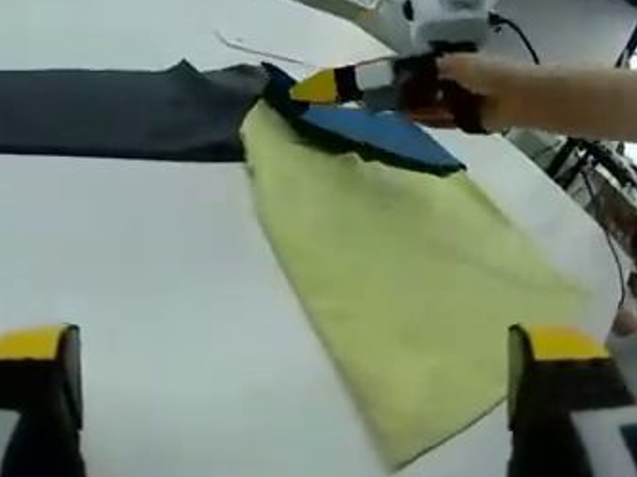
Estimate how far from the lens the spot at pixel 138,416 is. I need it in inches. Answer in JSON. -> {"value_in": 5.3}
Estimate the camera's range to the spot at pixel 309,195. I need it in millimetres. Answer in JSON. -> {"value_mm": 296}
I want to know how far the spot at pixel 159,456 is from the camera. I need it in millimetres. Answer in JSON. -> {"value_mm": 127}
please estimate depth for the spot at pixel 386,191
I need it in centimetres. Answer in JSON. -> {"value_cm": 36.0}
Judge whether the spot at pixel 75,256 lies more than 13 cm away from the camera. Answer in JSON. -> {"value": true}
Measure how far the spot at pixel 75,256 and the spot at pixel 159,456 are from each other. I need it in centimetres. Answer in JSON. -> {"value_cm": 10.1}
